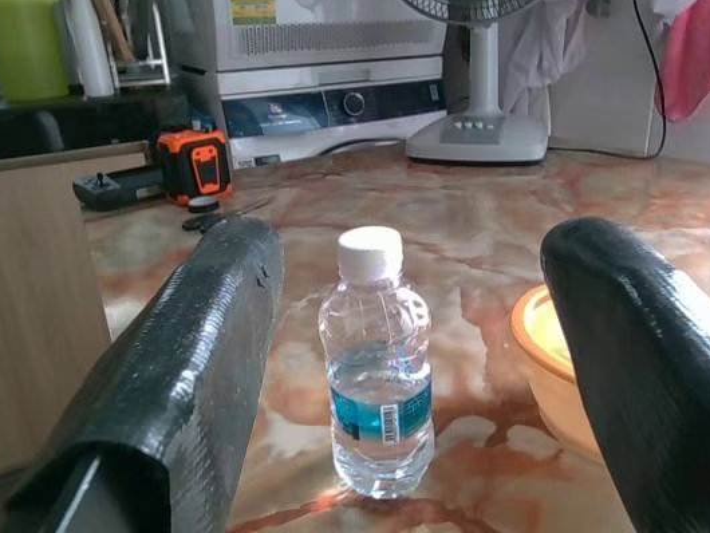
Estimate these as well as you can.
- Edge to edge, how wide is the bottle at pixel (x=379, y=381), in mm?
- 49 millimetres.
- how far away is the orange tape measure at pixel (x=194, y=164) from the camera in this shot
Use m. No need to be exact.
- 0.72 metres.
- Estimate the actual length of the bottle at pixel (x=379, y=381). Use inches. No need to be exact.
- 5 inches.
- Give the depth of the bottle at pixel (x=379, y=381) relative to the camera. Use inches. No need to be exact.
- 10 inches.
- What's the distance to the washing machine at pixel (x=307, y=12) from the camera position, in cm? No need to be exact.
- 108 centimetres.
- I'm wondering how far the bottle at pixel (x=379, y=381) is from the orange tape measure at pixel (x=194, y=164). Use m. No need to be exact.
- 0.55 metres.
